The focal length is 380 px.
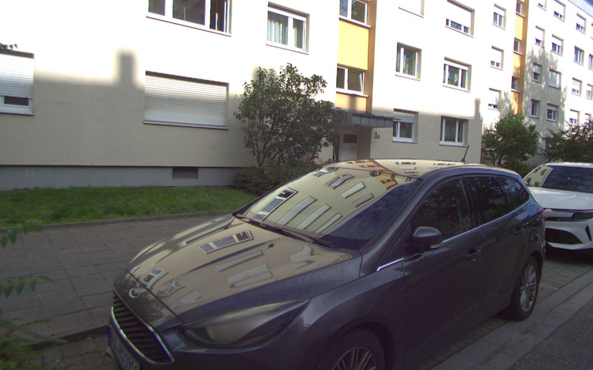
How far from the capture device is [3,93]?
8754 millimetres

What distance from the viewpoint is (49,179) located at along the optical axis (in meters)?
9.35

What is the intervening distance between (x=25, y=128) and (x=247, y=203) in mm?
8216

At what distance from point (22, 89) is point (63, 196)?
3364mm

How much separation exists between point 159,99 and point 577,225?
9.97m

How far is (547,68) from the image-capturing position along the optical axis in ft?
98.9

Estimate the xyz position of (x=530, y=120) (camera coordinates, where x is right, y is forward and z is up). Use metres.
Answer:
(14.76, 23.78, 3.91)

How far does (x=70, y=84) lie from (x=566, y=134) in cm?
3806

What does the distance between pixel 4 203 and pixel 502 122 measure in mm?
24244

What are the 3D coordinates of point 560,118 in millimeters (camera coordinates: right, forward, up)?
(22678, 32455, 5476)

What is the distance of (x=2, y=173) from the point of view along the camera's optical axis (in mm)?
8845

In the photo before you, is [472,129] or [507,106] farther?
[507,106]

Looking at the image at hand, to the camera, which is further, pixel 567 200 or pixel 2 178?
pixel 2 178

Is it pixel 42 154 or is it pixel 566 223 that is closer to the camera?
pixel 566 223

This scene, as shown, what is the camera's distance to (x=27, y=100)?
30.2 ft

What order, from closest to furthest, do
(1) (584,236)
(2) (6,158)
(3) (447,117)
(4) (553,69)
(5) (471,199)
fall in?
(5) (471,199), (1) (584,236), (2) (6,158), (3) (447,117), (4) (553,69)

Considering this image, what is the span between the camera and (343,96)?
15.0 meters

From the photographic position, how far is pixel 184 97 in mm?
11200

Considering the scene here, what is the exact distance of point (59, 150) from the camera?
936cm

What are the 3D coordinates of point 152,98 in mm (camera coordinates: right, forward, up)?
(-4028, 10648, 2333)

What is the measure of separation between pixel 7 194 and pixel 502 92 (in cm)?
2842

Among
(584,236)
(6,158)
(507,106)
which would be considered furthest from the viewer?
(507,106)

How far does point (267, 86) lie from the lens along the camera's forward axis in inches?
494
